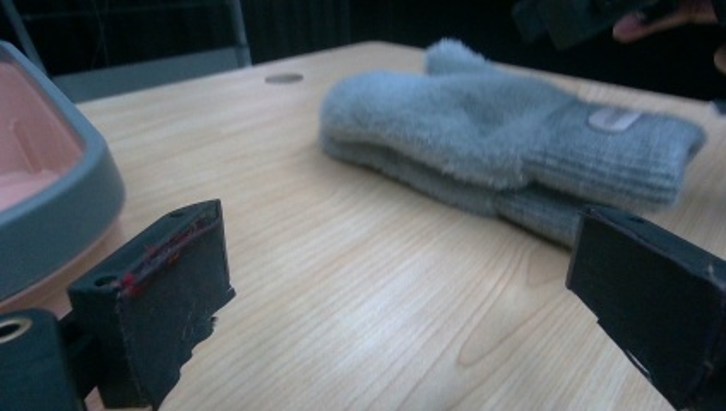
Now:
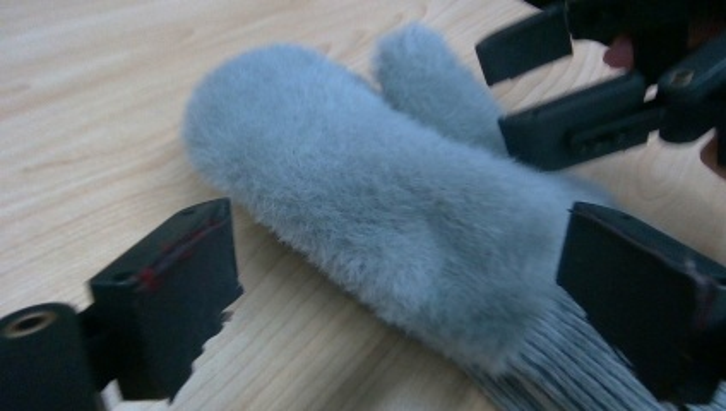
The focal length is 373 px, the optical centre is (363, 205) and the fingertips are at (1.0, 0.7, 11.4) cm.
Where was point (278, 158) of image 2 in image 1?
[379, 97]
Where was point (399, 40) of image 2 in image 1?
[437, 49]
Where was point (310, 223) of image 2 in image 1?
[399, 119]
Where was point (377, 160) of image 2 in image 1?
[435, 84]
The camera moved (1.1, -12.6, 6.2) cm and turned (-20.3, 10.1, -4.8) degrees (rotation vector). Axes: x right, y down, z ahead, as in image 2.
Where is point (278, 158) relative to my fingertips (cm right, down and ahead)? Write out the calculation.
Same point in image 1: (379, 97)
Lens distortion: small
With the camera's turn undone = (379, 97) rotated by (20.3, -10.1, 4.8) degrees = (326, -73)
Shift in y = -73 - 158 = -231 px
Pixels from centre = -73 - 205 = -278 px
Depth = (focal length · move down - pixels from centre · move ahead) / shift = (373 · (-12.6) - (-278) · 6.2) / (-231) = (-4699.8 - (-1723.6)) / (-231) = -2976.2 / (-231) = 12.9 cm
Right of the camera = (x - centre x) · depth / focal length = (278 - 363) · 12.9 / 373 = -2.9 cm
Down from the camera = (y - centre y) · depth / focal length = (158 - 205) · 12.9 / 373 = -1.6 cm
Offset = (right, down, depth) - fingertips = (-2.9, -1.6, 12.9) - (1.0, 0.7, 11.4) = (-3.9, -2.3, 1.5) cm
Between the fingers? no
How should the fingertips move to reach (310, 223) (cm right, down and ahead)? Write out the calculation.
Same point in image 1: (399, 119)
Lens distortion: small
With the camera's turn undone = (399, 119) rotated by (20.3, -10.1, 4.8) degrees = (347, -38)
Shift in y = -38 - 223 = -261 px
Pixels from centre = -38 - 205 = -243 px
Depth = (focal length · move down - pixels from centre · move ahead) / shift = (373 · (-12.6) - (-243) · 6.2) / (-261) = (-4699.8 - (-1506.6)) / (-261) = -3193.2 / (-261) = 12.2 cm
Right of the camera = (x - centre x) · depth / focal length = (310 - 363) · 12.2 / 373 = -1.7 cm
Down from the camera = (y - centre y) · depth / focal length = (223 - 205) · 12.2 / 373 = 0.6 cm
Offset = (right, down, depth) - fingertips = (-1.7, 0.6, 12.2) - (1.0, 0.7, 11.4) = (-2.7, -0.1, 0.8) cm
Between the fingers? maybe
